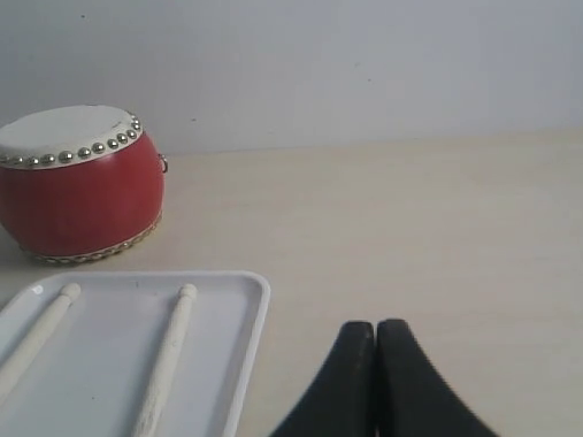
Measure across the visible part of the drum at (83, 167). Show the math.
Real size ≈ 13.9 cm
Edge pixels: (83, 106), (83, 261)
Size in pixels = 261 − 106 = 155 px
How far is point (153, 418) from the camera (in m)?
0.342
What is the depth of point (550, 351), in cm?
38.2
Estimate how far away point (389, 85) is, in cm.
65.8
